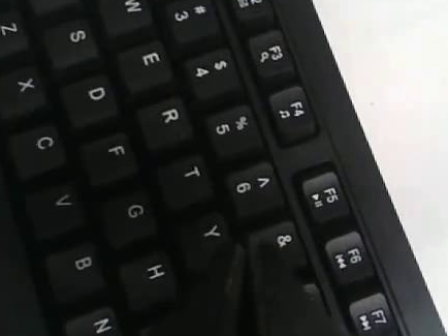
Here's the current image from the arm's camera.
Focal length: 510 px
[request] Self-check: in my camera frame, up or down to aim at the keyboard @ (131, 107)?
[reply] up
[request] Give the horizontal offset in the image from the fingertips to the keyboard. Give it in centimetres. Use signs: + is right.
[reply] -3.4
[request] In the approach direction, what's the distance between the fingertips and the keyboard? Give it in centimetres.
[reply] 5.1
